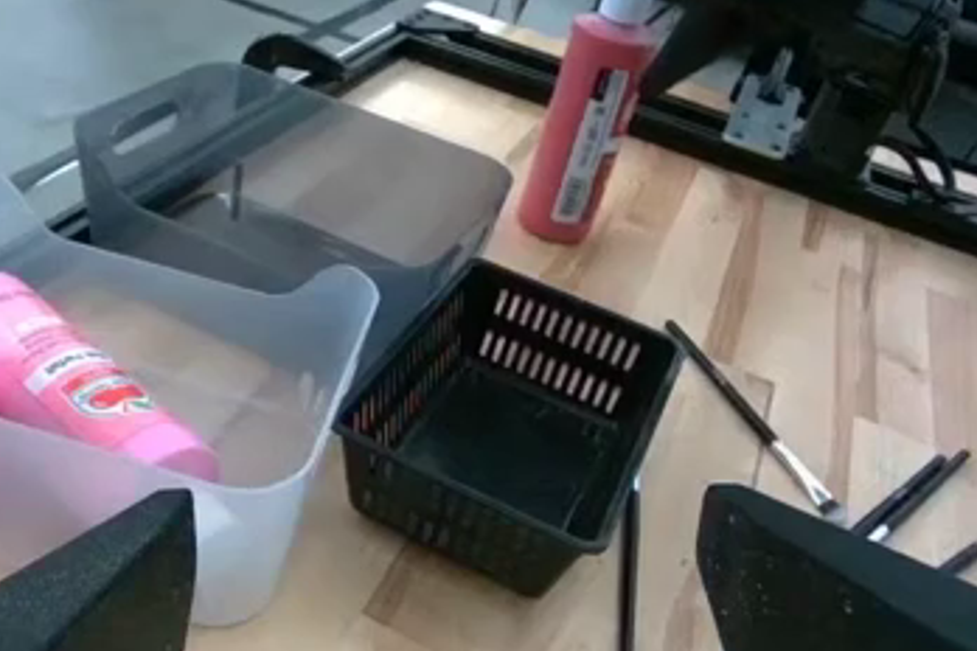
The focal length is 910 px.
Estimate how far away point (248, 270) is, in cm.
41.5
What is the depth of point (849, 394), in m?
0.52
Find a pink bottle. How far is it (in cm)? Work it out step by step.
Location: (613, 49)
Edge pixels: (555, 94), (630, 119)
Apparent size = √((630 − 555)² + (119 − 94)²) = 79 px
Physical size ≈ 4.7 cm
Distance from the camera = focal length × physical size ÷ apparent size = 910 × 4.7 ÷ 79 = 54.1 cm
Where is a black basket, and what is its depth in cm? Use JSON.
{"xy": [501, 416], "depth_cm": 44.7}
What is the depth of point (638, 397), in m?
0.43
